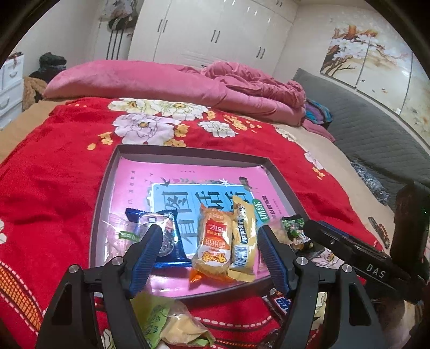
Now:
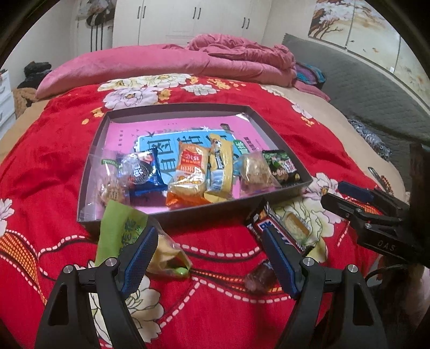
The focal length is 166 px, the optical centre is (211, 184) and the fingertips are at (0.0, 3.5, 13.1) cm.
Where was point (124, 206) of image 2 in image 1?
[152, 296]
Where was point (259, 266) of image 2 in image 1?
[271, 335]
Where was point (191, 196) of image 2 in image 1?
[216, 274]
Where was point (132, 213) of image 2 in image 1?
[158, 300]
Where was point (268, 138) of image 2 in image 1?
[286, 199]
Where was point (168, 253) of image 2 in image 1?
[193, 333]
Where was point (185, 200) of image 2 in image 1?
[209, 276]
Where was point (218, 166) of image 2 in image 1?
[241, 239]
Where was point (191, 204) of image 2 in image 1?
[215, 281]
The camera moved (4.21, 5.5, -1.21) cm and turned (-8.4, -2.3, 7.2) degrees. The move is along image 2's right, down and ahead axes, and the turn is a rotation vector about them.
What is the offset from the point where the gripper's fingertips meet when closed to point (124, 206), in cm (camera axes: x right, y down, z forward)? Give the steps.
Same point in image 1: (152, 296)
Lens distortion: too large to triangulate
Depth ≈ 12.3 cm
Right of the camera ≈ -7.2 cm
Down from the camera ≈ 1.9 cm
Offset = (right, down, depth) - fingertips = (-7.2, 1.9, 12.3) - (0.0, 3.5, 13.1) = (-7.2, -1.6, -0.8) cm
Between the fingers? no
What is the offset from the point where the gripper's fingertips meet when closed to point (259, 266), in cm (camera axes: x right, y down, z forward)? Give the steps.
Same point in image 1: (271, 335)
Lens distortion: too large to triangulate
Depth ≈ 14.3 cm
Right of the camera ≈ 4.7 cm
Down from the camera ≈ 8.1 cm
Offset = (right, down, depth) - fingertips = (4.7, 8.1, 14.3) - (0.0, 3.5, 13.1) = (4.7, 4.6, 1.2) cm
Between the fingers? no
